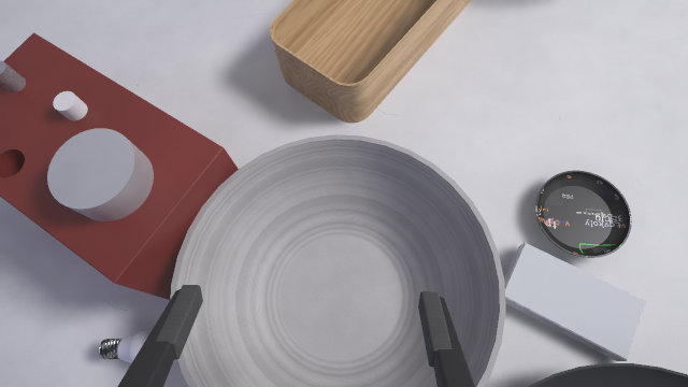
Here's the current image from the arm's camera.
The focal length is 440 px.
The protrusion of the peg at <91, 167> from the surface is 2 cm.
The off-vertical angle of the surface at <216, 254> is 35 degrees.
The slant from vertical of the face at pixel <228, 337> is 41 degrees.
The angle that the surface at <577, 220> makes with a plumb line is 90 degrees.
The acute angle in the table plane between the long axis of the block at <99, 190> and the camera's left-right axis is 33 degrees.
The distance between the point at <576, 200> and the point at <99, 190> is 28 cm.
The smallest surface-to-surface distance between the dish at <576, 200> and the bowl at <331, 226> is 6 cm.
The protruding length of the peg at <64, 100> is 1 cm.
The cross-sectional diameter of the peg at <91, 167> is 4 cm.
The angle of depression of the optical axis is 69 degrees.
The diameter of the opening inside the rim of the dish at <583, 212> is 6 cm.
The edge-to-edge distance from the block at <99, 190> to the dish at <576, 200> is 19 cm.
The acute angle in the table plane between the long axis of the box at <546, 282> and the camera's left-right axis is 29 degrees.
